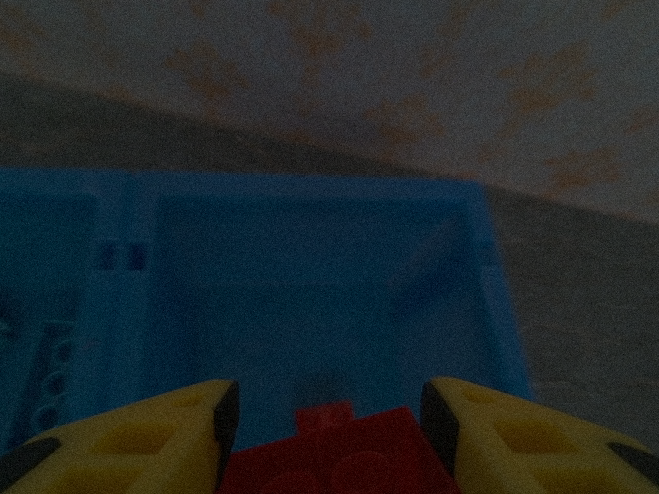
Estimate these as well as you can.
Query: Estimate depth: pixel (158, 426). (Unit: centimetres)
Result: Close to 6.9 centimetres.
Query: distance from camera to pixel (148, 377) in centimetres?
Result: 14.5 centimetres, roughly.
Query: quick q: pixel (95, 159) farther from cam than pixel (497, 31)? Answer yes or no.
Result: Yes
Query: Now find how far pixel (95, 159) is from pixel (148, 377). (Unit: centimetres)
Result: roughly 20.1 centimetres
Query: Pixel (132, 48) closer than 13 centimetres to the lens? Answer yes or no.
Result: No
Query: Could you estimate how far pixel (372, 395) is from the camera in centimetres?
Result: Around 24.5 centimetres.
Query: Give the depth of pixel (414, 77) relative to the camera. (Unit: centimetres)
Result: Somewhere near 25.7 centimetres.
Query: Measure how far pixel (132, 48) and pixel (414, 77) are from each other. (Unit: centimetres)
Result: About 19.1 centimetres, straight-line.
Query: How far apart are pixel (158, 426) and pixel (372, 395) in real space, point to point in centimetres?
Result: Straight line: 19.3 centimetres.
